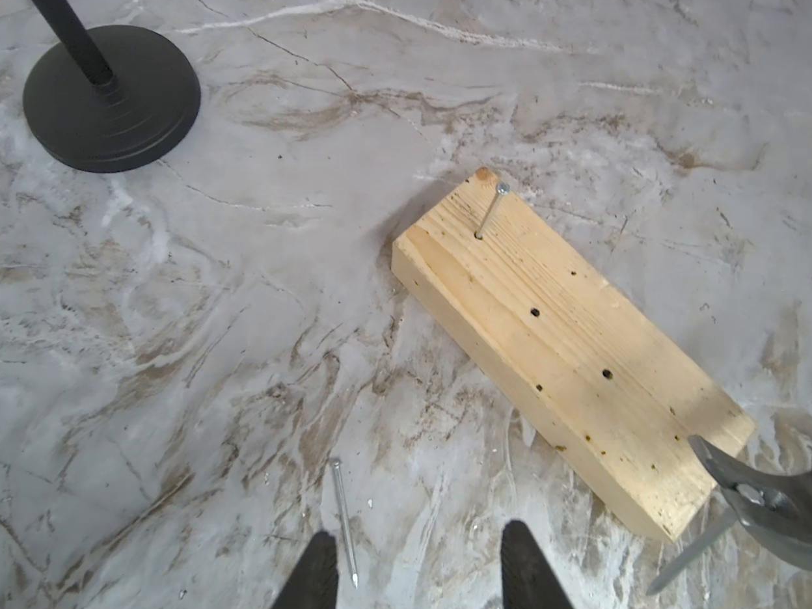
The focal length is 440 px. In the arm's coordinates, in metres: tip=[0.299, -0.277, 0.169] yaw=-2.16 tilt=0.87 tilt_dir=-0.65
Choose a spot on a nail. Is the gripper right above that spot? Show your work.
Nail: pixel (690, 550)
Going straight down, the gripper lands at: (385, 523)
Error right in the picture ≈ 0.158 m
Error up in the picture ≈ -0.013 m
Picture right, in the arm's axes = (cos(yaw), sin(yaw)) = (cos(-2.16), sin(-2.16)) = (-0.556, -0.831)
Picture up, in the arm's axes = (-sin(yaw), cos(yaw)) = (0.831, -0.556)
Move = error right · picture right + error up · picture up = 0.158 · (-0.556, -0.831) + (-0.013) · (0.831, -0.556) = (-0.099, -0.124) m
Goal = tip + move = (0.299, -0.277) + (-0.099, -0.124) = (0.200, -0.401) m
Distance to move = √((-0.099)² + (-0.124)²) = 0.159 m
Lined up (within 0.02 m)? 0.159 ≥ 0.02, so no
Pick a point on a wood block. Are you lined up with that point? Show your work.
Wood block: pixel (564, 345)
Going straight down, the gripper lands at: (385, 523)
Error right in the picture ≈ 0.094 m
Error up in the picture ≈ 0.082 m
Picture right, in the arm's axes = (cos(yaw), sin(yaw)) = (cos(-2.16), sin(-2.16)) = (-0.556, -0.831)
Picture up, in the arm's axes = (-sin(yaw), cos(yaw)) = (0.831, -0.556)
Move = error right · picture right + error up · picture up = 0.094 · (-0.556, -0.831) + 0.082 · (0.831, -0.556) = (0.016, -0.124) m
Goal = tip + move = (0.299, -0.277) + (0.016, -0.124) = (0.315, -0.401) m
Distance to move = √(0.016² + (-0.124)²) = 0.125 m
Lined up (within 0.02 m)? 0.125 ≥ 0.02, so no
